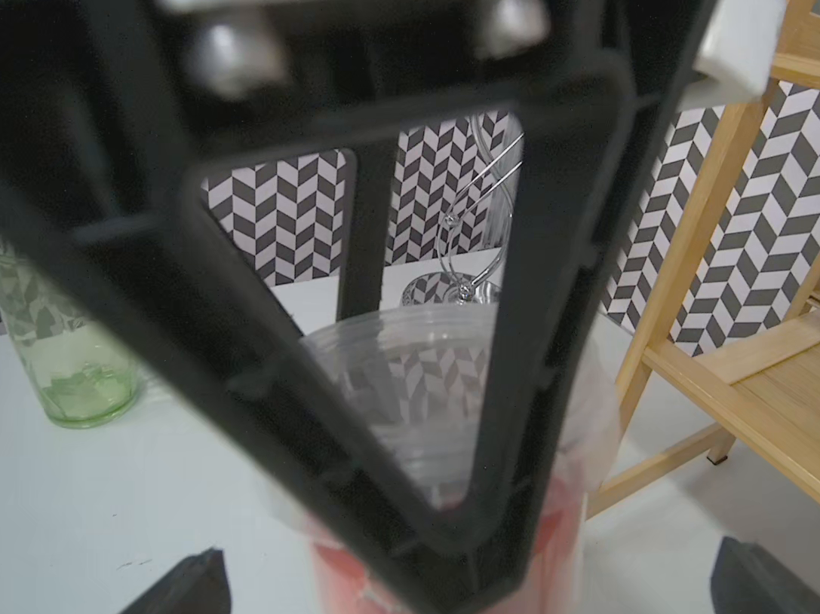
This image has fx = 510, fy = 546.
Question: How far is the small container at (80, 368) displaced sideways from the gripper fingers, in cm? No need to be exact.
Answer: left by 24 cm

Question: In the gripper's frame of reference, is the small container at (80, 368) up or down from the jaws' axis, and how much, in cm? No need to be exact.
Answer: down by 12 cm

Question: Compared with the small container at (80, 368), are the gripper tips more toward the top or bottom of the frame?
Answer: bottom

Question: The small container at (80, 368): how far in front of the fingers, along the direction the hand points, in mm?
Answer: 217 mm

